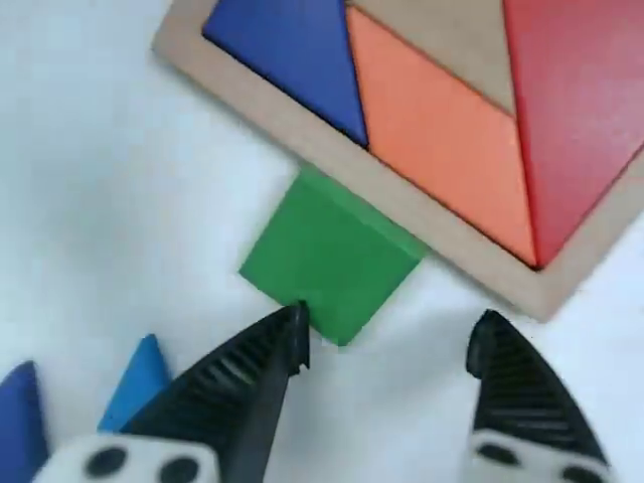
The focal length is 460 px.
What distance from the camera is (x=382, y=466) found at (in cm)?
14.0

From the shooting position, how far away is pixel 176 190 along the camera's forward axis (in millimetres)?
128

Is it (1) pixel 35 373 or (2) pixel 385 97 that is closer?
(2) pixel 385 97

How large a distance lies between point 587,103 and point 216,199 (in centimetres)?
9.4

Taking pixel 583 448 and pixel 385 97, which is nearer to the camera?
pixel 583 448

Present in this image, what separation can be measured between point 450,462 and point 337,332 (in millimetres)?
54

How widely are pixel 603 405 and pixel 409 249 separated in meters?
0.07

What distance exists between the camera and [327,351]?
0.438ft

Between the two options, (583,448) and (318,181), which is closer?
(583,448)

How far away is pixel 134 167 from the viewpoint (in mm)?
128

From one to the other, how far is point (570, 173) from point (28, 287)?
0.15 metres

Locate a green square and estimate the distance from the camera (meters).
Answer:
[332, 257], 0.123 meters

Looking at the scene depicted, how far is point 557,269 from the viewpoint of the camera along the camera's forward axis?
113mm

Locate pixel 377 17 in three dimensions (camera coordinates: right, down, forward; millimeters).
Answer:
(14, -49, 105)

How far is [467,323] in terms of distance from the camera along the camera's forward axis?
12.7 centimetres

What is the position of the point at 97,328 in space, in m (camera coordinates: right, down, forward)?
(-0.067, 0.029, 0.141)

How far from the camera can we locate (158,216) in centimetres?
13.0

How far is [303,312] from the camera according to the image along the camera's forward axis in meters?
0.12
